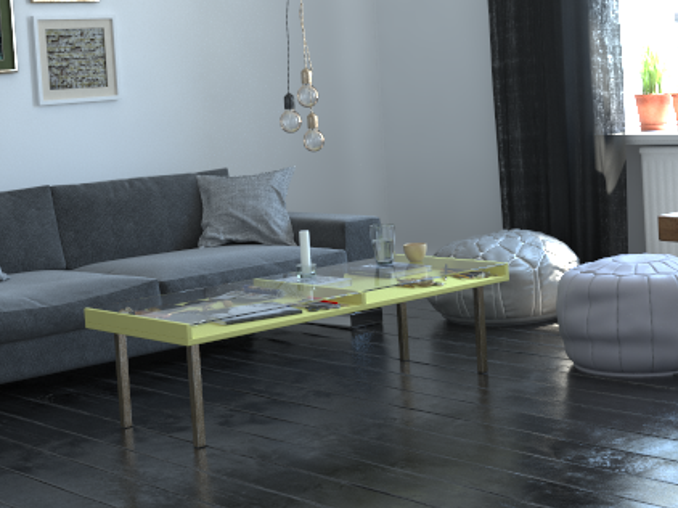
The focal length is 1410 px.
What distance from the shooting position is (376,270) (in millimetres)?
10995

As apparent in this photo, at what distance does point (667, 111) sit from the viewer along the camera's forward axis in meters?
6.65

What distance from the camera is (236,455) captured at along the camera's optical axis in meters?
4.29

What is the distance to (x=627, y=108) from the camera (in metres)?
6.80

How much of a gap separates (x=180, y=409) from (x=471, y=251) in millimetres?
1695

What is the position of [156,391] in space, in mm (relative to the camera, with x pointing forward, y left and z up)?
(5278, 668, -501)

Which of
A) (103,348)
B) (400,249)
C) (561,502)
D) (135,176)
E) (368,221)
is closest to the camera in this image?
(561,502)

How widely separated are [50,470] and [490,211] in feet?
11.6

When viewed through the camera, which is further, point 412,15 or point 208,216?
point 412,15

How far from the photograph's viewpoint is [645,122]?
21.9ft

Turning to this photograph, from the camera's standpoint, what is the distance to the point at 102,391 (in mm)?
5346

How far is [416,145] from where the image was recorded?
301 inches

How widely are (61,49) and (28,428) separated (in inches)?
91.4

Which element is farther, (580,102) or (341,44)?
(341,44)

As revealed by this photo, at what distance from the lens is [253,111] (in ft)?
23.9

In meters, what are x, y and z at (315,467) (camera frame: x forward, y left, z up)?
(4.09, 0.06, -0.60)

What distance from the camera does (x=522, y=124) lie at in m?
6.83

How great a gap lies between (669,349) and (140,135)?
9.85 feet

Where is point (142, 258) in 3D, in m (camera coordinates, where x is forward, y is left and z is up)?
(6.17, 0.85, -0.01)

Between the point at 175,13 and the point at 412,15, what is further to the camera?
the point at 412,15

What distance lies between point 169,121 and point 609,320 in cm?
283

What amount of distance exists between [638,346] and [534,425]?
71cm

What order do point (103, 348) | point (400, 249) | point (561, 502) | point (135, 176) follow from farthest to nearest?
point (400, 249), point (135, 176), point (103, 348), point (561, 502)
